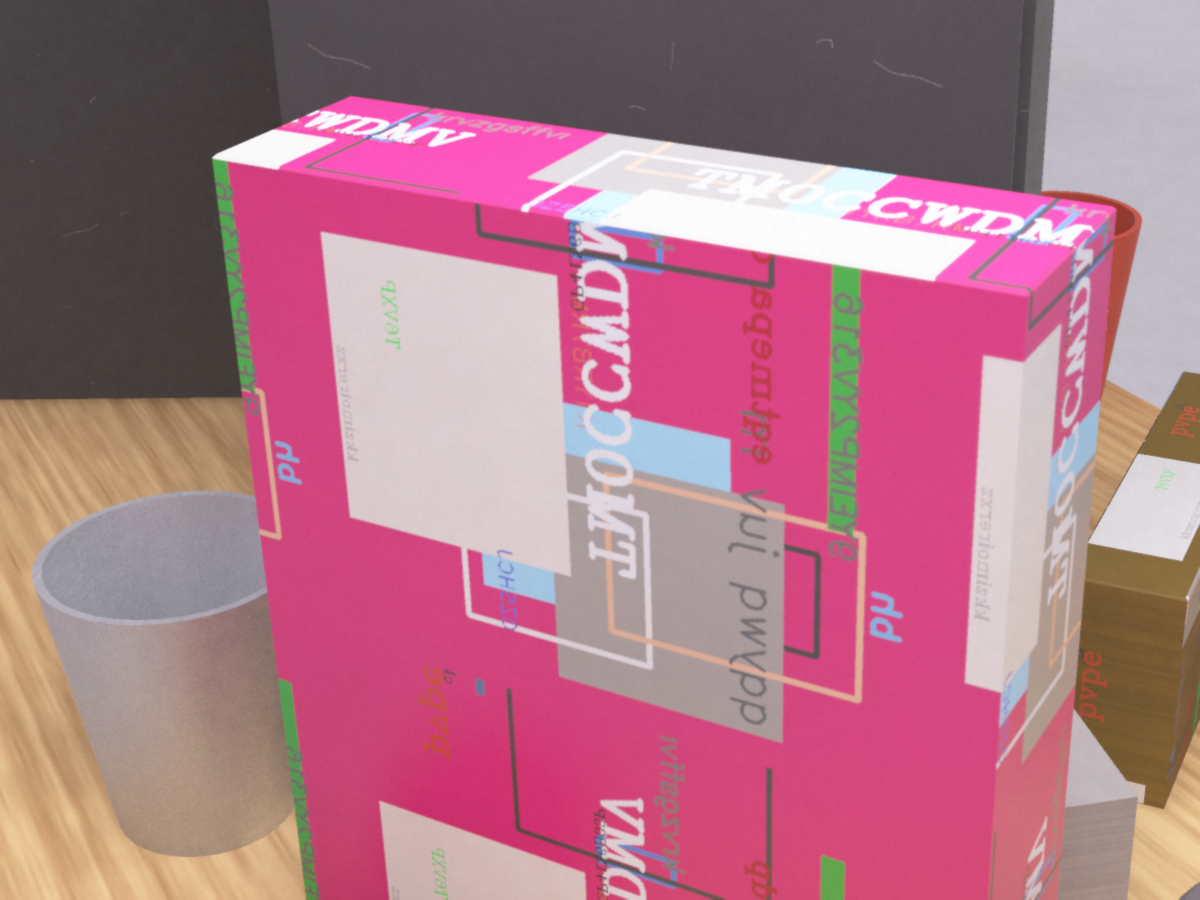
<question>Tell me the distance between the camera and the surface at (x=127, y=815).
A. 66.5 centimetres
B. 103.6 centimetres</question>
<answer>A</answer>
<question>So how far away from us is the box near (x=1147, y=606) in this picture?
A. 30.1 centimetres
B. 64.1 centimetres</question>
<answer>B</answer>
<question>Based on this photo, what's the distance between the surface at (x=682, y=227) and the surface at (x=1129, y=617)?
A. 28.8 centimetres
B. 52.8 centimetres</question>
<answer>A</answer>
